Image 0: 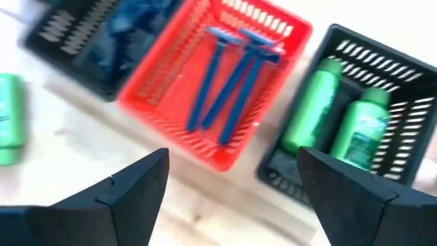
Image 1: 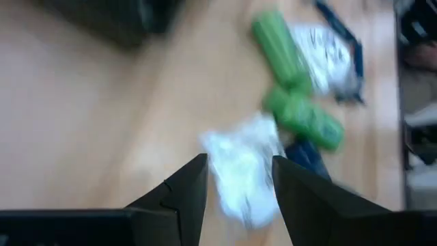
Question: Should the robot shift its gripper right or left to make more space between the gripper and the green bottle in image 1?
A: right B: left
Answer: B: left

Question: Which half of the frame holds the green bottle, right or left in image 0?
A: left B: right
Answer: B: right

